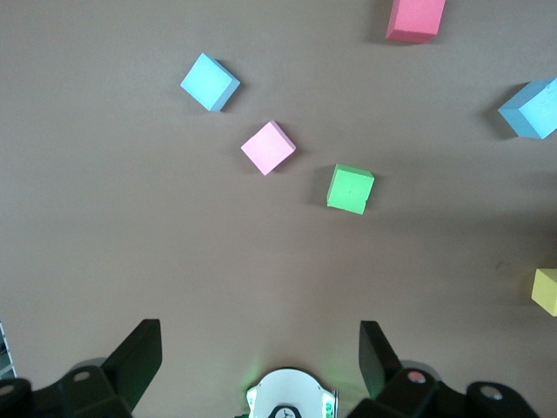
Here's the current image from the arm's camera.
Query: Tell me the distance from the camera to the green block located at (x=351, y=183). (Unit: mm) Reply in plain English.
Result: Estimated at 532 millimeters.
Query: Tell me the distance from the camera to the pink block located at (x=267, y=148). (Unit: mm) Reply in plain English.
Result: Estimated at 531 millimeters.
Query: Tell me the distance from the camera to the light blue cube located at (x=210, y=83). (Unit: mm) Reply in plain English.
Result: Estimated at 510 millimeters.
